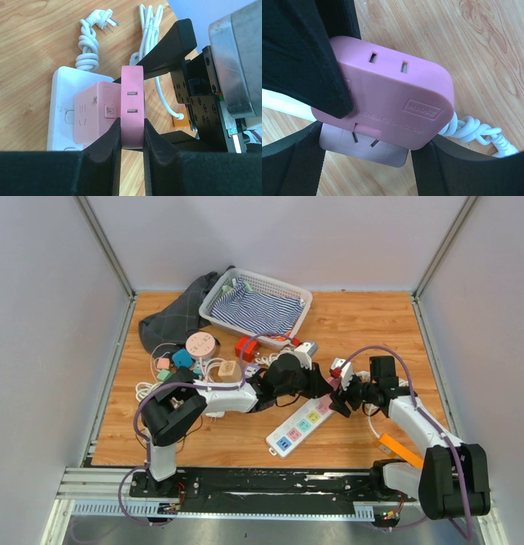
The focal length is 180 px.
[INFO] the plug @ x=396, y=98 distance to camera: 0.07 m
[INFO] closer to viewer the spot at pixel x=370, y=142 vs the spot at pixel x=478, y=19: the spot at pixel x=370, y=142
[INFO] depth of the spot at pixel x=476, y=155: 0.07 m
